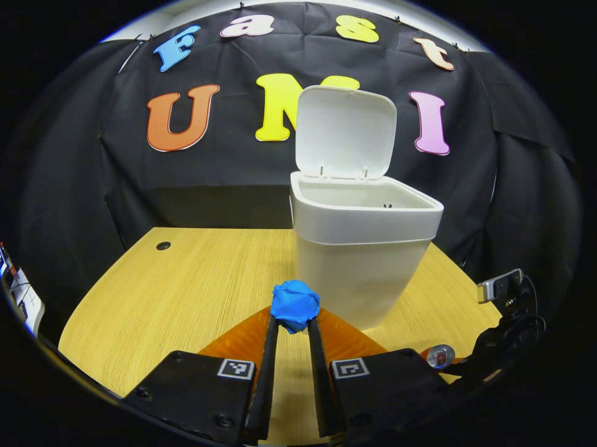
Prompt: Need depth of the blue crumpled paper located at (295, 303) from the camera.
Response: approx. 12.9 centimeters

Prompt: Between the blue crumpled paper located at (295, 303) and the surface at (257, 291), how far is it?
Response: approx. 31.8 centimeters

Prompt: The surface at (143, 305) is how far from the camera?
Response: approx. 30.5 centimeters

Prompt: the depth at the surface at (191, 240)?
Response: approx. 59.7 centimeters

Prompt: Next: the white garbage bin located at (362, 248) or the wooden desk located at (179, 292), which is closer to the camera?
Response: the white garbage bin

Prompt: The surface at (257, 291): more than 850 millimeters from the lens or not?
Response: no

